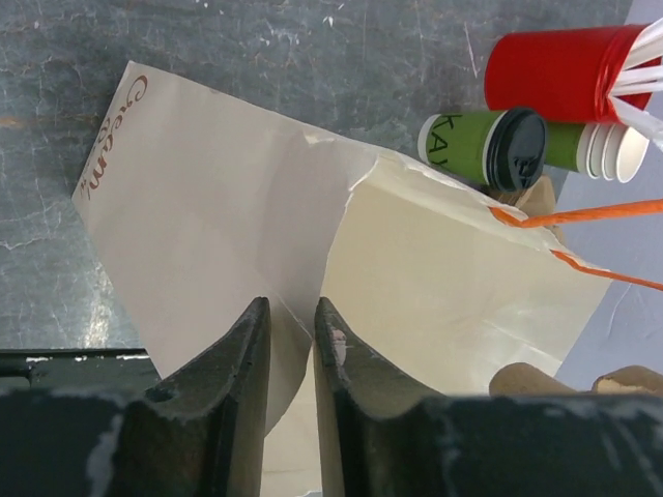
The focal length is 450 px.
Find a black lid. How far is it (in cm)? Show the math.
Pixel: (516, 150)
Opposite edges: (516, 108), (516, 189)
Size in the image = 189 − 108 = 81 px
Real size ≈ 8.1 cm
Distance from the camera = focal length × real size / size in the image = 450 × 8.1 / 81 = 45.0 cm
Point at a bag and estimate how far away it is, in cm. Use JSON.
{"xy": [241, 206], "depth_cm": 17.3}
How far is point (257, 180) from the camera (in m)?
0.17
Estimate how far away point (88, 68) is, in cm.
31.2
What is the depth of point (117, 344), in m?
0.39
